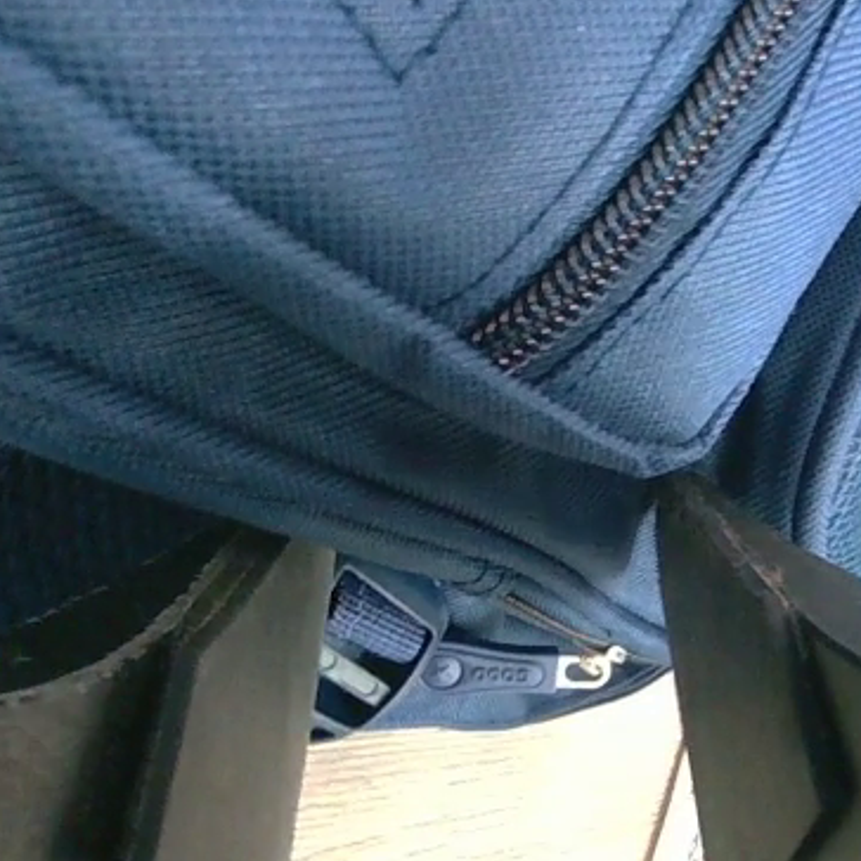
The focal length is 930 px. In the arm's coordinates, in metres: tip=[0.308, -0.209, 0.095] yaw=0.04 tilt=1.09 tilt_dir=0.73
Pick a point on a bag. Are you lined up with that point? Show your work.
Bag: at (389, 185)
Where the gripper would land if lowered straight down: (494, 492)
Error right in the image ≈ -0.048 m
Error up in the image ≈ 0.052 m
Image right, in the arm's axes = (cos(yaw), sin(yaw)) = (cos(0.04), sin(0.04)) = (0.999, 0.040)
Image up, in the arm's axes = (-sin(yaw), cos(yaw)) = (-0.040, 0.999)
Move = error right · image right + error up · image up = -0.048 · (0.999, 0.040) + 0.052 · (-0.040, 0.999) = (-0.050, 0.050) m
New position = tip + move = (0.308, -0.209) + (-0.050, 0.050) = (0.258, -0.159) m
Length of the move = √((-0.050)² + 0.050²) = 0.071 m
Lined up (within 0.02 m)? 0.071 ≥ 0.02, so no
